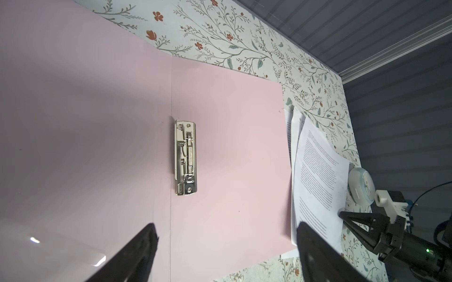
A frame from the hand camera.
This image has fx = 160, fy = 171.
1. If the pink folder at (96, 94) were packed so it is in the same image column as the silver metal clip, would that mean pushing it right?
yes
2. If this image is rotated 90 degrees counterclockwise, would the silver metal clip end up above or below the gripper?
below
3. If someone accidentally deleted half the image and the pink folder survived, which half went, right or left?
right
